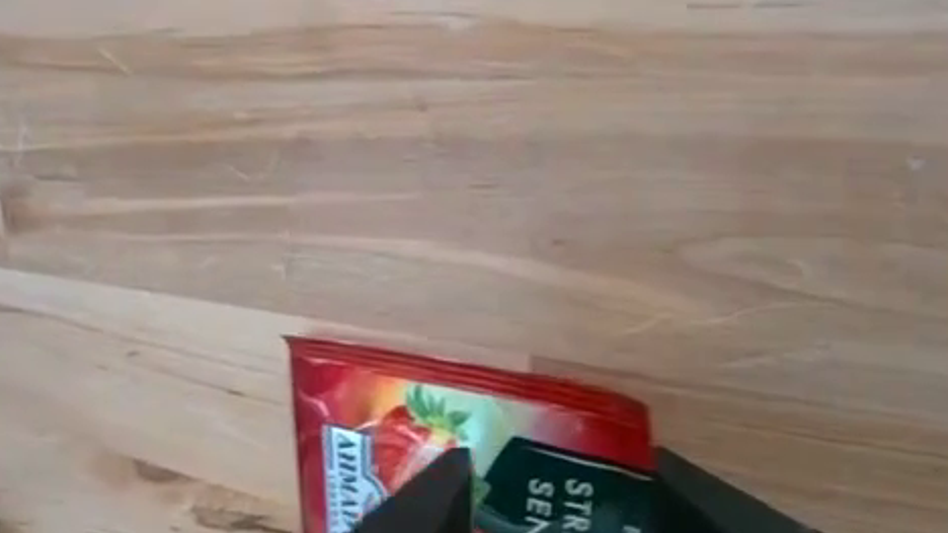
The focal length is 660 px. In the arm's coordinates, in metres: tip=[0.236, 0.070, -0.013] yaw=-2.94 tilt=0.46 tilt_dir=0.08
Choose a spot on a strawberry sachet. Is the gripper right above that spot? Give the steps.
Strawberry sachet: pixel (543, 525)
Going straight down, the gripper lands at: (568, 470)
Gap right in the image: about -0.002 m
Gap up in the image: about -0.008 m
Image right, in the arm's axes = (cos(yaw), sin(yaw)) = (cos(-2.94), sin(-2.94)) = (-0.980, -0.200)
Image up, in the arm's axes = (-sin(yaw), cos(yaw)) = (0.200, -0.980)
Move = gap right * image right + gap up * image up = -0.002 * (-0.980, -0.200) + (-0.008) * (0.200, -0.980) = (0.000, 0.008) m
New position = tip + move = (0.236, 0.070) + (0.000, 0.008) = (0.236, 0.078) m
Length of the move = sqrt(0.000^2 + 0.008^2) = 0.008 m
Lined up (within 0.02 m)? 0.008 < 0.02, so yes
